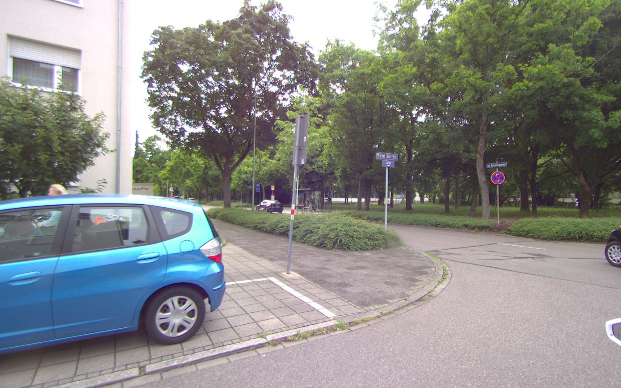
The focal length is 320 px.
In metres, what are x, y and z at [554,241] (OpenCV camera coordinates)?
(9.16, 1.64, 12.04)

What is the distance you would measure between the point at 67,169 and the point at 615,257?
13.2m

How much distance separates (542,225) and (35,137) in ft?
57.1

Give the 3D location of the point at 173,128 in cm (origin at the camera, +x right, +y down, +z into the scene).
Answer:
(-1055, -495, 2408)

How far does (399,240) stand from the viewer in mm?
11821

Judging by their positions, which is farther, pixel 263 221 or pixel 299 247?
pixel 263 221

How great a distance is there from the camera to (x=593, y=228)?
1267 centimetres

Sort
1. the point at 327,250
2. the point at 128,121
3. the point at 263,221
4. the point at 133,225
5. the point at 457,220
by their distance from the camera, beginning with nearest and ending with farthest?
the point at 133,225 → the point at 327,250 → the point at 128,121 → the point at 263,221 → the point at 457,220

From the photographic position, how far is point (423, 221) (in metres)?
19.0

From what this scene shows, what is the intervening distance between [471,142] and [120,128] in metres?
20.0

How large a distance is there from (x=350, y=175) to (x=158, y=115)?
60.6 feet

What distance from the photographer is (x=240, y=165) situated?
55.8m

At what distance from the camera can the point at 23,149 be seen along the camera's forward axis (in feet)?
24.5

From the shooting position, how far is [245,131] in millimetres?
23047

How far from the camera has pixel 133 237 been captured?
4.42 meters

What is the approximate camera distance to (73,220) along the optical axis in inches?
144

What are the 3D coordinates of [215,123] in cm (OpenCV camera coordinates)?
(-820, -593, 2692)

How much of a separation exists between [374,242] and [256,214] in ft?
25.9

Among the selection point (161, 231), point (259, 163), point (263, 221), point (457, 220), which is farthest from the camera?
point (259, 163)

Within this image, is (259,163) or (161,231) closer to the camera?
(161,231)

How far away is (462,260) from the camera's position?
7984 millimetres

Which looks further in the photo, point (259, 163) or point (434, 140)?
point (259, 163)

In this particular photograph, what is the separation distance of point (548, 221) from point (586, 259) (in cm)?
651
